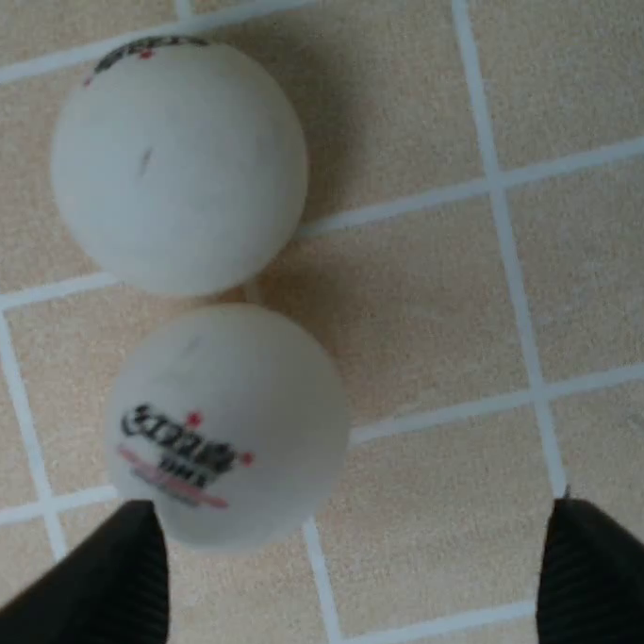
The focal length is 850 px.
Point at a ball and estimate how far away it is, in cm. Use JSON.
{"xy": [177, 147], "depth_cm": 12.0}
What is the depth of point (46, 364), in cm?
16.1
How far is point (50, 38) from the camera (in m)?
0.155
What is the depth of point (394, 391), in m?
0.159
